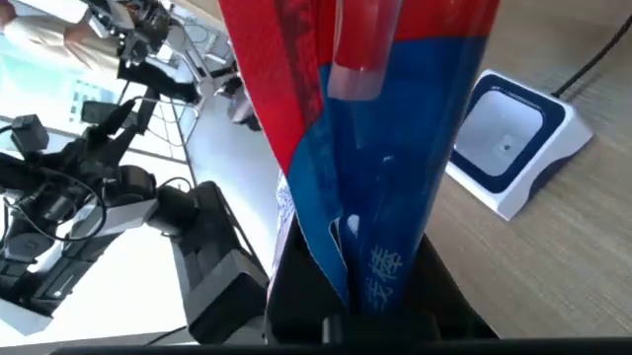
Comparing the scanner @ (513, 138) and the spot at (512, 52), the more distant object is the spot at (512, 52).
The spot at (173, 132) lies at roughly 321.6 cm from the camera.
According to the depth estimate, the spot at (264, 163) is 205.6 cm from the camera.
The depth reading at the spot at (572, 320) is 27.3 cm.
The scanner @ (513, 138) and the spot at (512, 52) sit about 14.7 cm from each other.
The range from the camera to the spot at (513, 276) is 31.1 cm.
